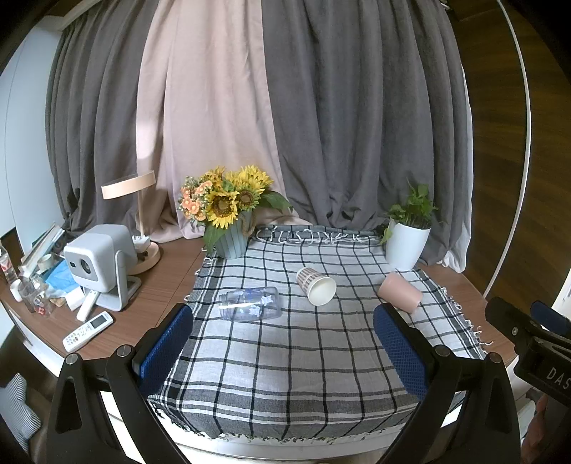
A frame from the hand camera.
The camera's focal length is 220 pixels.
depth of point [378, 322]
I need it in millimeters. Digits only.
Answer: 98
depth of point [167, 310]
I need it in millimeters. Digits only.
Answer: 453
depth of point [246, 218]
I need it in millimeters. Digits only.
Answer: 617
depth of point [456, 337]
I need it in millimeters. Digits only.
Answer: 360
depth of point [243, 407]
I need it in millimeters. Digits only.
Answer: 269
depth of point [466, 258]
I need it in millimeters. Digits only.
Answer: 579
